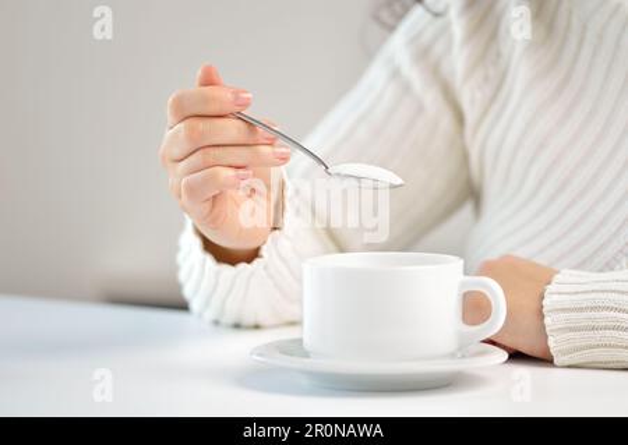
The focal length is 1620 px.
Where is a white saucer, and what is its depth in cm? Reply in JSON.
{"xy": [380, 368], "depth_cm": 89.8}
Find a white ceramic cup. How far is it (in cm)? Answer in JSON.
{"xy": [391, 306], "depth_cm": 91.7}
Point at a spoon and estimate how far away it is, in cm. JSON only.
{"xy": [338, 169], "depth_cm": 101.5}
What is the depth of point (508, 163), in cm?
130.9
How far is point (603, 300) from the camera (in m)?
1.009
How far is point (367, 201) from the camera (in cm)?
135.9
